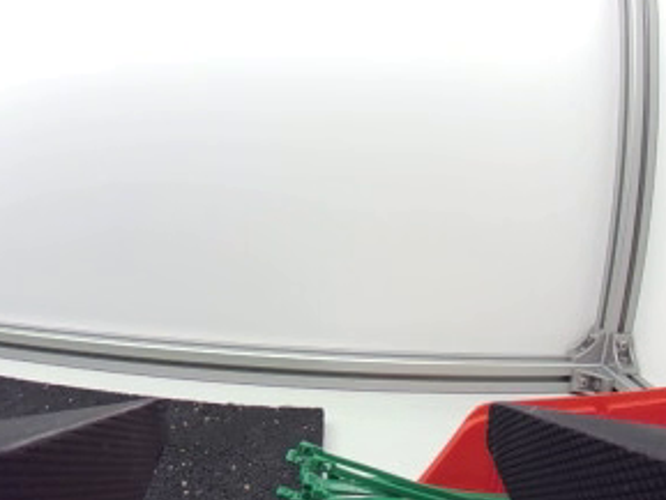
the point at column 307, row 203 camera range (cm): 61.8
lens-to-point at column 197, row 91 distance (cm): 59.4
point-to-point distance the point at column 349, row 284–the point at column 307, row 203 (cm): 10.9
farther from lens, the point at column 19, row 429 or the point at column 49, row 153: point at column 49, row 153
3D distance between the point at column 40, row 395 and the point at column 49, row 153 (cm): 31.1
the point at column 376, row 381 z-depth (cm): 60.6
